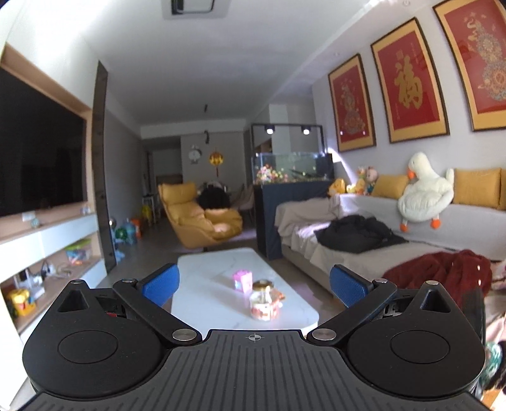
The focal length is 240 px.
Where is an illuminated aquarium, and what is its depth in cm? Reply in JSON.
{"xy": [294, 167], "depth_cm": 286.8}
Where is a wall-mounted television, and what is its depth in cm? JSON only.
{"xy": [50, 186], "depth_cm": 148.1}
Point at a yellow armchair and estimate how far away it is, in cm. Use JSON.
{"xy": [197, 227], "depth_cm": 240.1}
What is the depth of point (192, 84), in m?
3.475
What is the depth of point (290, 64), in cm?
291.3
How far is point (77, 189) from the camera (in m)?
2.007
